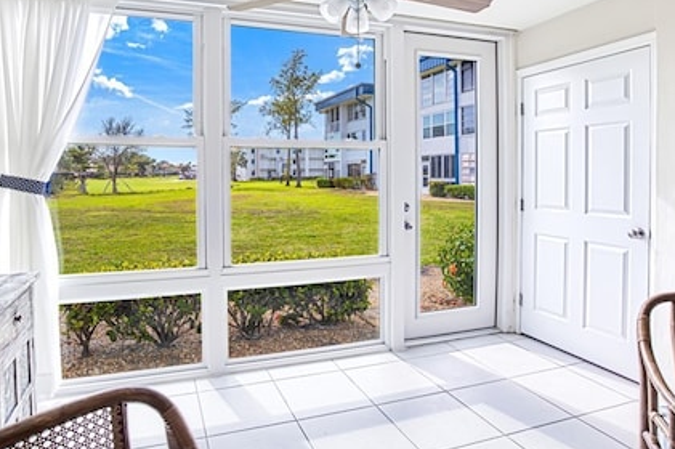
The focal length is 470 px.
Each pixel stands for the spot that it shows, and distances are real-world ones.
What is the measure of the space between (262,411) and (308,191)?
4.56 feet

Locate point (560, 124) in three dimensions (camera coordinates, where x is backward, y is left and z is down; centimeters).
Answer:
(-333, -155, -71)

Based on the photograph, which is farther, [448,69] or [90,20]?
[448,69]

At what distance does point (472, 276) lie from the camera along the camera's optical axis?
3.86 m

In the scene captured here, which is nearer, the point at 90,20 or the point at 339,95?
the point at 90,20

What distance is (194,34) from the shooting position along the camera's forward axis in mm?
2808

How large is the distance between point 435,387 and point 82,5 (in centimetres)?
299

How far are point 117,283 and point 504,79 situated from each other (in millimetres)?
3120

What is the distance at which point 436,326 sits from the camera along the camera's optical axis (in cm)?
375

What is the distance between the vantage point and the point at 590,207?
10.5 ft

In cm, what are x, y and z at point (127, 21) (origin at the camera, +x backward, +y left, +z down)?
(-267, 128, -124)

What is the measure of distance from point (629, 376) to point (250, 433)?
7.57 feet

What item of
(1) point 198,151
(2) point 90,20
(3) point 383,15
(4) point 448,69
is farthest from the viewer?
(4) point 448,69

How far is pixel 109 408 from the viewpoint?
108 centimetres

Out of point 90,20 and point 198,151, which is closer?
point 90,20

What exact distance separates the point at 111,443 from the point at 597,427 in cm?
238

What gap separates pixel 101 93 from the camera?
2655mm

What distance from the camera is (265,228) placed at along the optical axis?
124 inches

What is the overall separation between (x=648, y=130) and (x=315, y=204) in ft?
6.75

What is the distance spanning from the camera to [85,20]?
94.7 inches

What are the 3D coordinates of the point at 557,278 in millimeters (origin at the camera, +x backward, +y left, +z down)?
(-3506, -1552, 364)

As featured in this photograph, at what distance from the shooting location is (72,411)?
101cm

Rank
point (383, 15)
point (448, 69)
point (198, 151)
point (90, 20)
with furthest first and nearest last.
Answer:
point (448, 69)
point (198, 151)
point (90, 20)
point (383, 15)
